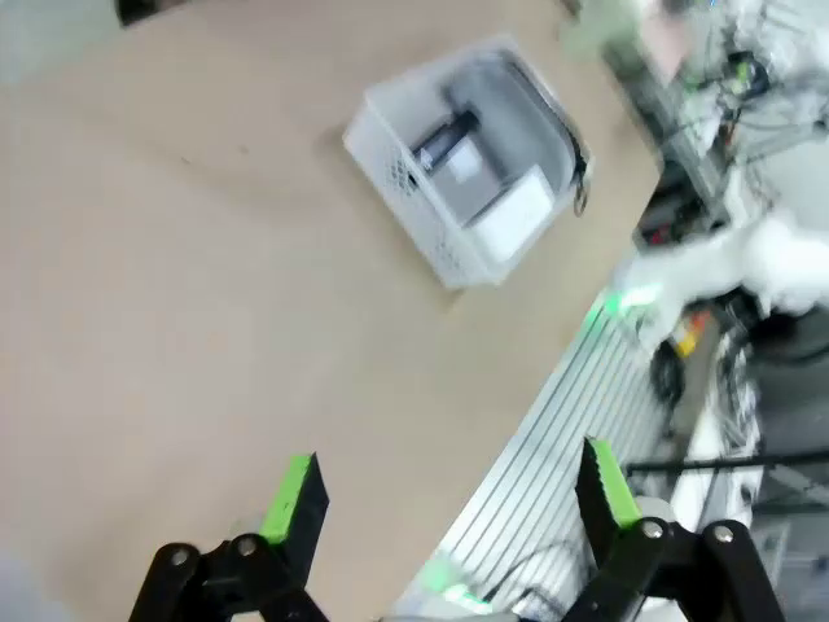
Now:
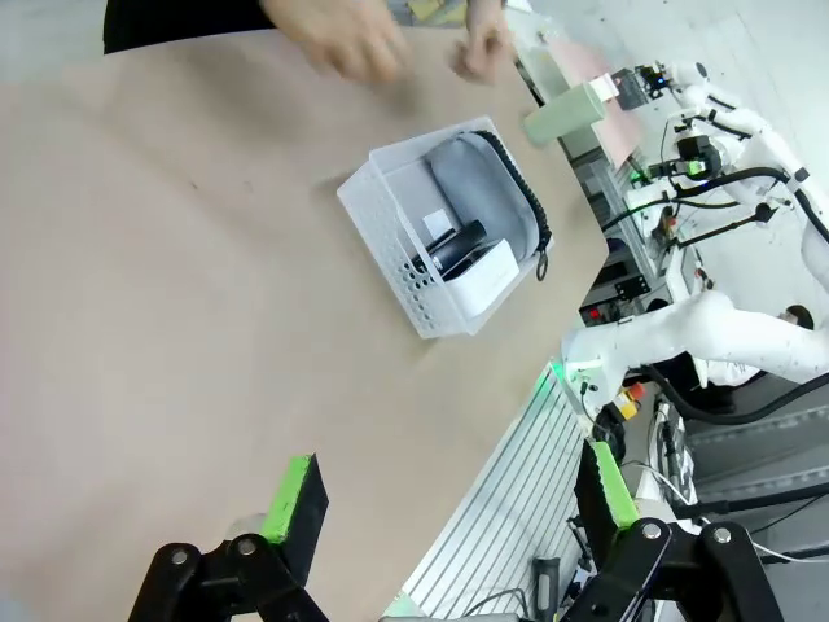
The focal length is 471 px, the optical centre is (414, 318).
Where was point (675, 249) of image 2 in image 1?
[732, 169]
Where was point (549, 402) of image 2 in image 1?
[603, 339]
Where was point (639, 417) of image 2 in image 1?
[699, 350]
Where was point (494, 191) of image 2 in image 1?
[520, 121]
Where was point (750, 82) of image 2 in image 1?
out of view
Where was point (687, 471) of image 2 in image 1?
[749, 407]
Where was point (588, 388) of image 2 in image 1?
[644, 323]
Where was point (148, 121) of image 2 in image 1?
[127, 99]
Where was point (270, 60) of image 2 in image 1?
[257, 11]
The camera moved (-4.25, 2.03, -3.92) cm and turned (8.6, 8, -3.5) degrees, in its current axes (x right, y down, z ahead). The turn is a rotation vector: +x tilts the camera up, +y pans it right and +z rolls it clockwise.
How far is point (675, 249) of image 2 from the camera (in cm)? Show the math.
Match in image 1: (732, 169)
Lens distortion: too large to triangulate
Depth ≈ 191.3 cm
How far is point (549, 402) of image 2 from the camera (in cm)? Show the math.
Match in image 1: (603, 339)
Lens distortion: too large to triangulate
Depth ≈ 96.5 cm
